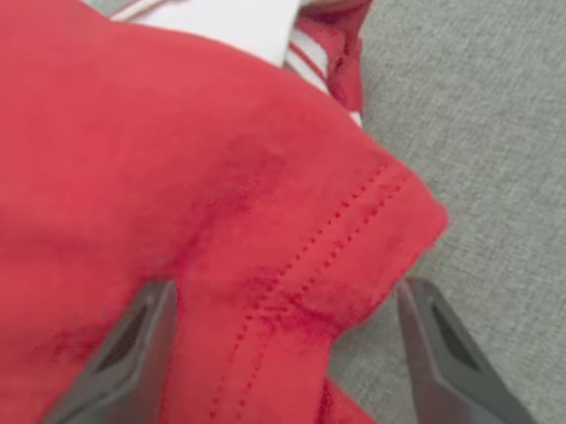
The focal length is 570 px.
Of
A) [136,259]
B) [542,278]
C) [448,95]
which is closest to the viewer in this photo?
[136,259]

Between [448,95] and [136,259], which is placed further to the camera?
[448,95]

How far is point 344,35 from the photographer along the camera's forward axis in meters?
0.139

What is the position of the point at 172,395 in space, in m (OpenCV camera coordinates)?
(-0.019, 0.031, 0.093)

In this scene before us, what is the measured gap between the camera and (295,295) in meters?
0.103

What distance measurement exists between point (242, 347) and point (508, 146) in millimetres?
88

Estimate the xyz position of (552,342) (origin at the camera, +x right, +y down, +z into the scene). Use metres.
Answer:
(0.055, 0.027, 0.113)

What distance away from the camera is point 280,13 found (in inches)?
4.85

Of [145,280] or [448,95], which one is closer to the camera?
[145,280]

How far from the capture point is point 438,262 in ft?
0.427

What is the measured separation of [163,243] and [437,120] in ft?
0.294

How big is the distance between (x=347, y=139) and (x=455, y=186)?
46mm

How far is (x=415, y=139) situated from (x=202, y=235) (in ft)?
0.249

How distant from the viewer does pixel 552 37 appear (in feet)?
0.522

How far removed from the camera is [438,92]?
0.161m

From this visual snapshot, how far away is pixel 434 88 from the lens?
0.533 feet

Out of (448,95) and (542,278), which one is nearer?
(542,278)

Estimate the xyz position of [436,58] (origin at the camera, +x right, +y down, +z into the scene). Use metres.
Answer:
(0.045, -0.046, 0.169)

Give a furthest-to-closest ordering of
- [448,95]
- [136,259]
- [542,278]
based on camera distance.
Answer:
1. [448,95]
2. [542,278]
3. [136,259]

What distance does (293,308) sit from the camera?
103 millimetres

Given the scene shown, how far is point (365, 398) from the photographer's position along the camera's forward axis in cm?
11.8

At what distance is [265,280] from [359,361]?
0.034 m

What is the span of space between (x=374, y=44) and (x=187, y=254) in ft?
0.364
